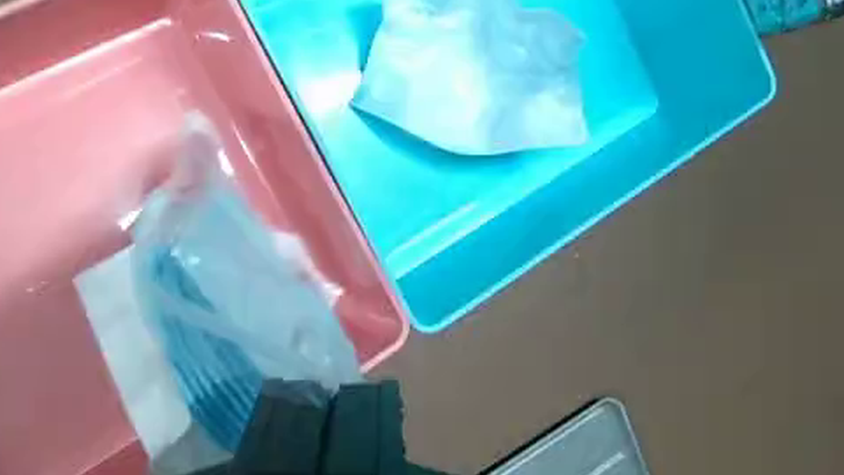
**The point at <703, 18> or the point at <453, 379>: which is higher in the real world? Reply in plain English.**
It's the point at <703, 18>.

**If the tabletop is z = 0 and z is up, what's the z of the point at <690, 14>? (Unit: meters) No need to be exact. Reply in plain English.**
Its height is 0.06m.

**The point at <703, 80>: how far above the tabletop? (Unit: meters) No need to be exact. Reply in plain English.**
Its height is 0.05m.

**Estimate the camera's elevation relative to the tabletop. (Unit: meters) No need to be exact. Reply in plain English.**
It's 0.45m up.

